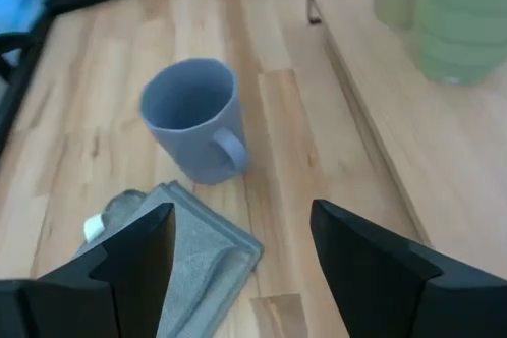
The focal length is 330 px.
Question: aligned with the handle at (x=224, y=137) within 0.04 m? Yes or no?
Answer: yes

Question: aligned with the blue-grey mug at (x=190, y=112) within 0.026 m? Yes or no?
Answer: no

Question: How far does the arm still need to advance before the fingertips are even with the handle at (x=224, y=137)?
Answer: roughly 15.8 cm

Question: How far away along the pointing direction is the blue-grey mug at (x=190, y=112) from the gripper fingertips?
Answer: roughly 24.2 cm

